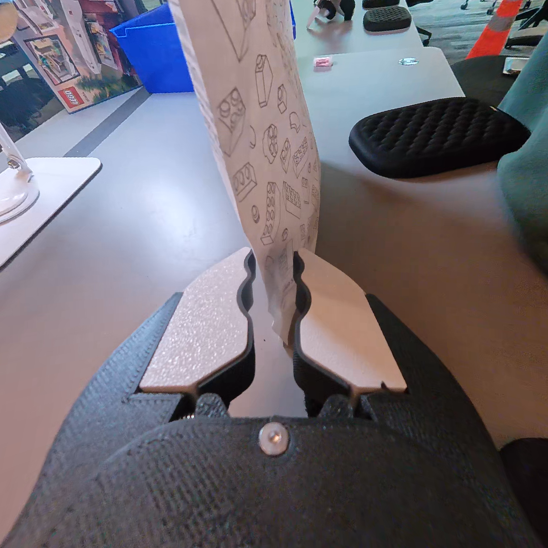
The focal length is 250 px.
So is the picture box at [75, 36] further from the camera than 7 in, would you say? Yes.
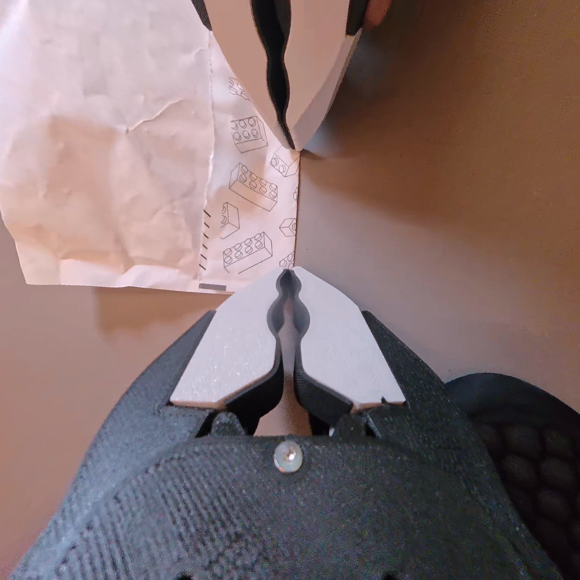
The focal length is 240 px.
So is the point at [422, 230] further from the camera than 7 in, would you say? No.
